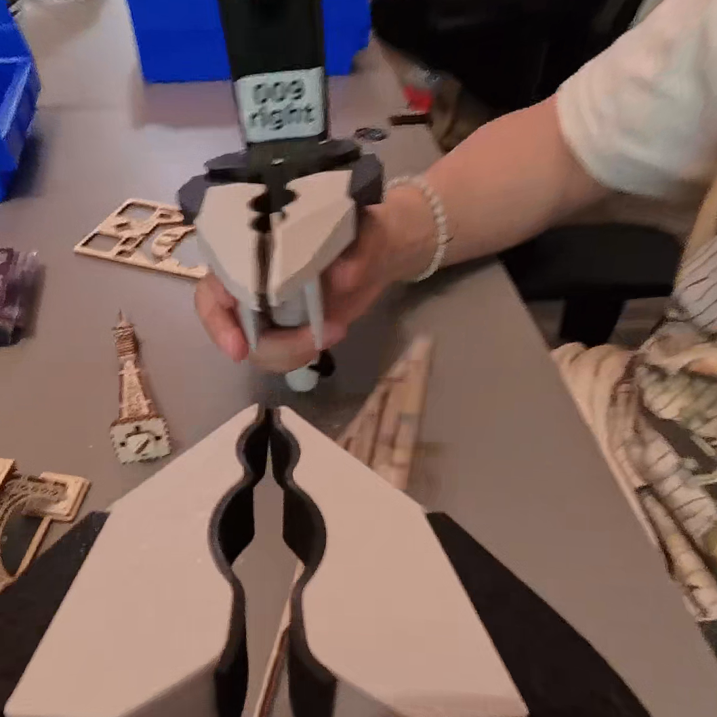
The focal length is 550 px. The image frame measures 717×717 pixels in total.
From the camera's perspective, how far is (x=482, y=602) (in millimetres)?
78

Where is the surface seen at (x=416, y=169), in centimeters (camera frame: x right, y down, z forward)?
(4.7, -17.0, 58.1)

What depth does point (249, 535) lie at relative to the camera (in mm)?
103

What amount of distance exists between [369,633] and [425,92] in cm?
115.9

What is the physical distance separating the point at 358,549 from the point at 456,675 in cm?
2.5

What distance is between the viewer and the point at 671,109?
16.35 inches

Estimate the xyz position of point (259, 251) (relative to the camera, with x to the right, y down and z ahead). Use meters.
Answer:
(-0.034, -0.033, 0.188)

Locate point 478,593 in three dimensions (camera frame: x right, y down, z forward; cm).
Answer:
(1.7, 3.6, 8.0)

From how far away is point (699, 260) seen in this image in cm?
37.9

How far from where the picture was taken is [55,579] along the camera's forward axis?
71mm

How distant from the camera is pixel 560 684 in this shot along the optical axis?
6.7cm

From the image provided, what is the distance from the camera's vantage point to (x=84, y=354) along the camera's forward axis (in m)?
0.33

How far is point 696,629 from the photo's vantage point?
9.57 inches

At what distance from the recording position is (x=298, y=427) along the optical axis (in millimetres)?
121
